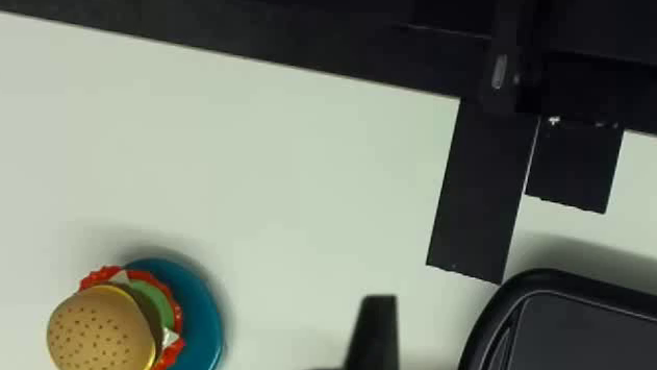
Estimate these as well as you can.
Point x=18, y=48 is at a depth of 588 mm.
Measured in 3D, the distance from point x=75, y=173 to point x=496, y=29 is 321 mm.
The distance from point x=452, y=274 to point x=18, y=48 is 348 mm.
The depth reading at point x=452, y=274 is 480 mm.
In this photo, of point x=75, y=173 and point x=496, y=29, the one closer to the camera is point x=496, y=29.
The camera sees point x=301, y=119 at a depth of 511 mm.
